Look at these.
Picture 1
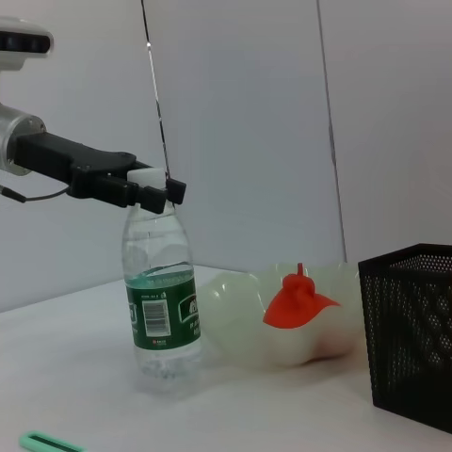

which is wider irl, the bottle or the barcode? the bottle
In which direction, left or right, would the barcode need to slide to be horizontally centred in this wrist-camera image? right
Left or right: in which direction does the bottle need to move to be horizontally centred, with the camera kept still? right
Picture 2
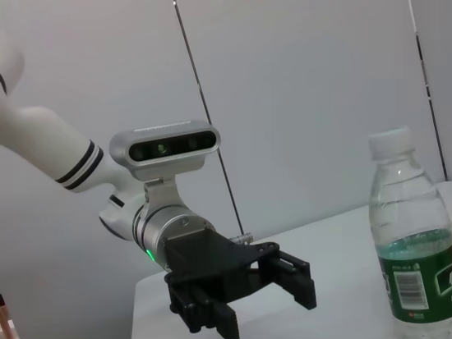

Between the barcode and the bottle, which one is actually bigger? the bottle
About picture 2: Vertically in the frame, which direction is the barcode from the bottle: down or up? down
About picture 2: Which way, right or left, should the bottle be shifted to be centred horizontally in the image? left
